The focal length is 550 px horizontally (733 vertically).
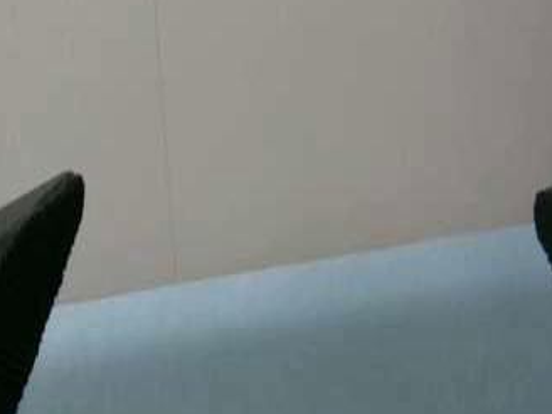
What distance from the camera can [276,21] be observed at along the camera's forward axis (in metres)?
0.703

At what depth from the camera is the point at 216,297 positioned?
60.1 cm

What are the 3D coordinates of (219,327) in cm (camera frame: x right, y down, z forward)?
(-6.1, 9.7, 58.7)

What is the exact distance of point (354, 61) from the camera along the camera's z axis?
73.4cm

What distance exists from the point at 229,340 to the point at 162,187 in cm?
19.1

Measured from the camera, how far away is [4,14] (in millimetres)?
629

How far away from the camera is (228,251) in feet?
2.374

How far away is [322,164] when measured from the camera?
29.11 inches

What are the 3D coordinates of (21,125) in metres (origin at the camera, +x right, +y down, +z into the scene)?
(-0.308, -0.074, 0.646)

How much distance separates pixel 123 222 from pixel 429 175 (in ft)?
1.389

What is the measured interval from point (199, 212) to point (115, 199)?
0.107 meters

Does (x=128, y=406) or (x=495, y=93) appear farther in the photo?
(x=495, y=93)

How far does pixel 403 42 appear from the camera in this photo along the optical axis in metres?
0.746

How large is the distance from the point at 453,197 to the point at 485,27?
185mm

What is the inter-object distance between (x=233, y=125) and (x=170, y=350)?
240 mm

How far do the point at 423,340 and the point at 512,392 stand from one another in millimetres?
116

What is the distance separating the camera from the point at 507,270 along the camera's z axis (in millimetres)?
655

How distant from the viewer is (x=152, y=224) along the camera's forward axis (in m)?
0.696

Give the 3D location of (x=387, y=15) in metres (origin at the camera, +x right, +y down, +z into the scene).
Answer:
(0.151, -0.193, 0.737)
